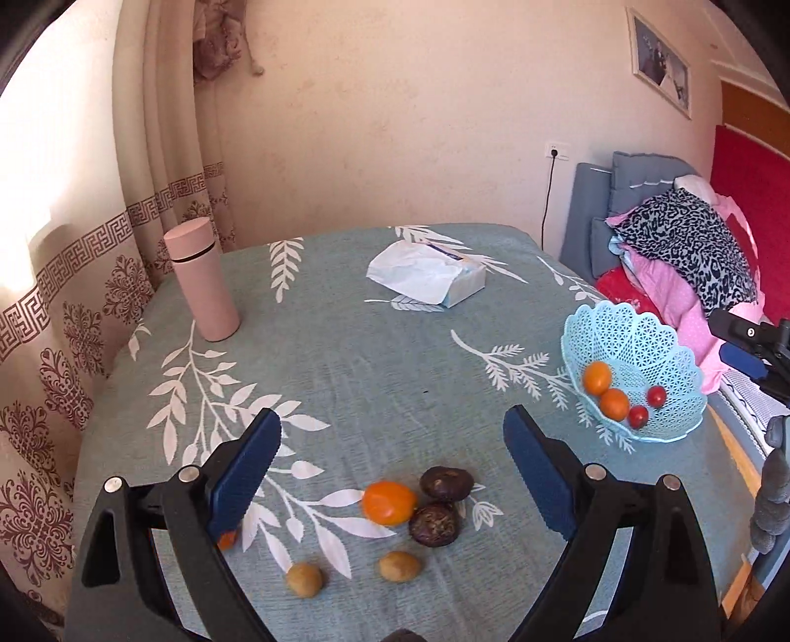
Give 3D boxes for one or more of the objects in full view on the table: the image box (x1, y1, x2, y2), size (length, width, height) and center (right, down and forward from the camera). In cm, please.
1. dark brown mushroom: [409, 502, 461, 548], [3.8, 3.2, 2.2], [3.0, 15.6, 19.3] cm
2. dark brown mushroom: [420, 466, 474, 502], [4.0, 2.9, 3.1], [4.0, 13.3, 21.5] cm

